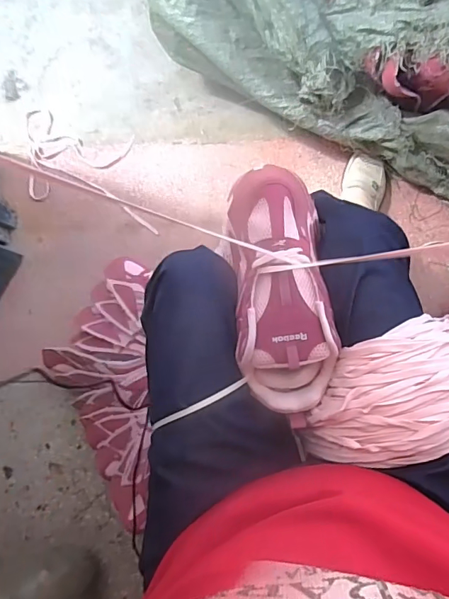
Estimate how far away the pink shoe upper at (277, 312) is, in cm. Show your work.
Endpoints: (273, 164), (293, 428)
Physical span ≈ 28.0 cm
Span in the image = √((293 − 273)² + (428 − 164)²) = 265 px
Focal length ≈ 460 px
Distance = focal length × physical span / span in the image = 460 × 28.0 / 265 = 48.6 cm
